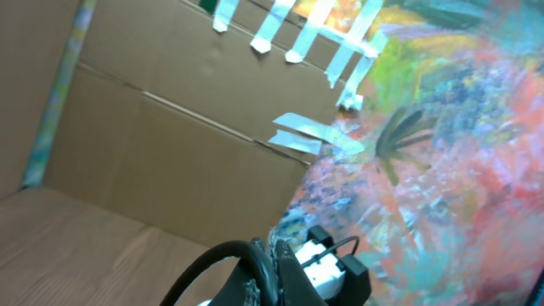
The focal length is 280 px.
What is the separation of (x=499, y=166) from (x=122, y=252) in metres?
1.340

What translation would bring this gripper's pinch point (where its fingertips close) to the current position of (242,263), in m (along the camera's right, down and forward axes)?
(-0.007, -0.004, -0.022)

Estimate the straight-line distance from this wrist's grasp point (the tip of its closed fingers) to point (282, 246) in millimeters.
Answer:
14

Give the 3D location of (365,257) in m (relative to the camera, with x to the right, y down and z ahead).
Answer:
(0.370, 0.412, 1.093)

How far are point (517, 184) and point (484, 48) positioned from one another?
0.541 metres

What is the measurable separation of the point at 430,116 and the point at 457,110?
0.101 metres

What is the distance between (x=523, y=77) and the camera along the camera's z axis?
0.950 metres

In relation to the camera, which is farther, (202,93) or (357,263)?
(202,93)

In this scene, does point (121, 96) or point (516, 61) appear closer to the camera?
point (121, 96)

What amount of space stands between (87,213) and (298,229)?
726 millimetres

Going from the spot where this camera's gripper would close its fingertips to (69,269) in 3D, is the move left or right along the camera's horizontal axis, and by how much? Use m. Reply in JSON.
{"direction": "left", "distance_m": 0.515}

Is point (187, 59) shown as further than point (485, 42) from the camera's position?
No

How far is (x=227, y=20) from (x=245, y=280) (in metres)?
0.895

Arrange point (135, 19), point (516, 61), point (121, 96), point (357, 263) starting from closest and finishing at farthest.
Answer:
point (357, 263) → point (135, 19) → point (121, 96) → point (516, 61)

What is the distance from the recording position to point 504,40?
91.5cm

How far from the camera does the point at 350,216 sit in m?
1.042

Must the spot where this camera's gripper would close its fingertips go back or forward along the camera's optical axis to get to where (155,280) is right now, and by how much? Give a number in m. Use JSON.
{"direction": "forward", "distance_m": 0.684}

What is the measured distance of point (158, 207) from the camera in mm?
976

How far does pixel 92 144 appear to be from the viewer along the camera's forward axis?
905mm

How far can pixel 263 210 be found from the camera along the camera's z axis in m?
1.003

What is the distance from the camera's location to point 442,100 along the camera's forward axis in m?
0.955

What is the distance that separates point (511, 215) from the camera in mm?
1080

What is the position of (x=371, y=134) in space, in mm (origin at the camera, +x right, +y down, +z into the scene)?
(343, -66, 966)

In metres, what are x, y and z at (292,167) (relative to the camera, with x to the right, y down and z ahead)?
(0.070, 0.047, 0.966)

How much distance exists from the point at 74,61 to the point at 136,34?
208mm

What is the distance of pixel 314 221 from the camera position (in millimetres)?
1036

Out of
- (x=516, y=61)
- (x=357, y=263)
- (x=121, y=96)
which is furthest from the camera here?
(x=516, y=61)
